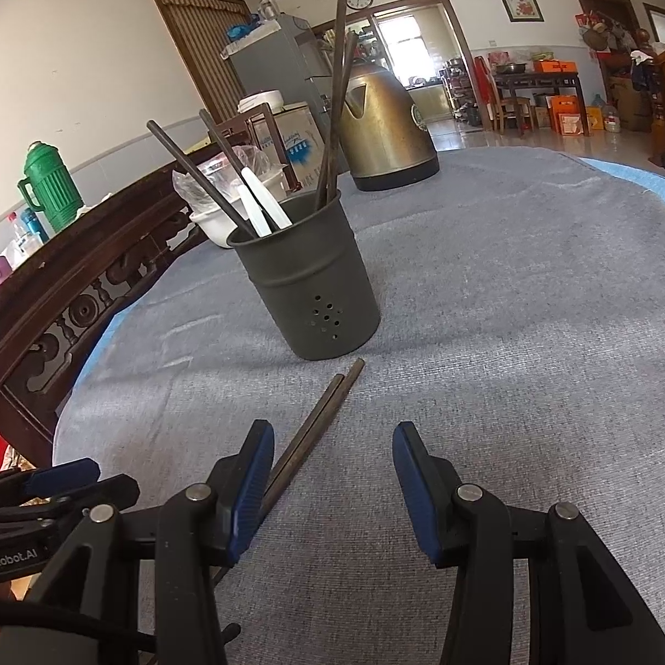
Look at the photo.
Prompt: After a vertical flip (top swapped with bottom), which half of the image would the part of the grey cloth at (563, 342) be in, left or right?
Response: Right

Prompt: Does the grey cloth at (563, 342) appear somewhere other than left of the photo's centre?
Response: Yes

